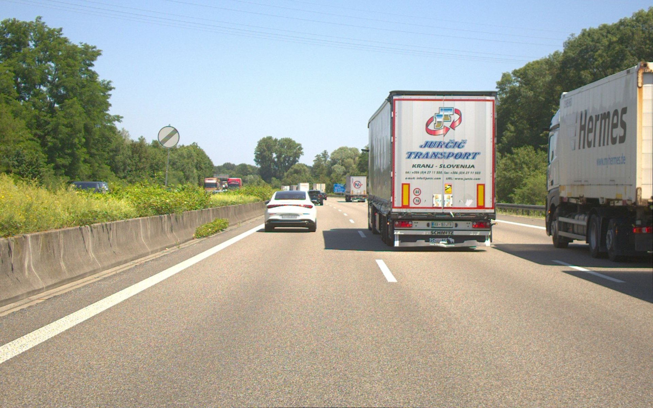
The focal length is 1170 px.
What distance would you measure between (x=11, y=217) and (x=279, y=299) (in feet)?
12.8

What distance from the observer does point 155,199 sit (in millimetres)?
27995

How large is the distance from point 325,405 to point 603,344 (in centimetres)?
442

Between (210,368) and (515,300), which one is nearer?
(210,368)

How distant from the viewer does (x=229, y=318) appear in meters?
13.7

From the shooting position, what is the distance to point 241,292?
56.2 ft

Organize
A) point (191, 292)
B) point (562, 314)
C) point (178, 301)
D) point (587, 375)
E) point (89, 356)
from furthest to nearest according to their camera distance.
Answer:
point (191, 292), point (178, 301), point (562, 314), point (89, 356), point (587, 375)

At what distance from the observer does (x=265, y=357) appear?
1054 centimetres

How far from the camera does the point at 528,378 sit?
9.35 metres

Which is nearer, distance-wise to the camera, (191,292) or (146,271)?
(191,292)

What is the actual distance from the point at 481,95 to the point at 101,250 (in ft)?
34.1

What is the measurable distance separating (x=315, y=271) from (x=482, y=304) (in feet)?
21.3

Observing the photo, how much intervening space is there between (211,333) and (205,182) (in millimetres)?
26136

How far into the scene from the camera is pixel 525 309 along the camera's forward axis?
15.0m

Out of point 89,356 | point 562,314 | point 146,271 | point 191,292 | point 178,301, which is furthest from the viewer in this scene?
point 146,271

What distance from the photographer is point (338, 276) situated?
2054 centimetres

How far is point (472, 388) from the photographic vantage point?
29.3 feet

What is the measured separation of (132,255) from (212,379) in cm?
1448

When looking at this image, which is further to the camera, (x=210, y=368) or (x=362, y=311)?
(x=362, y=311)

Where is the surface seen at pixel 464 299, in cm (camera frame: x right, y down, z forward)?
(194, 138, 1621)

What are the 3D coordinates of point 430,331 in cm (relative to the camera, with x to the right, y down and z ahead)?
(114, 141, 1256)

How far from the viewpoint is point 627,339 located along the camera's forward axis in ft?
39.4

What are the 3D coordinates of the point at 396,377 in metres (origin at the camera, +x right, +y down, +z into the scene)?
(0.59, 1.44, 9.49)
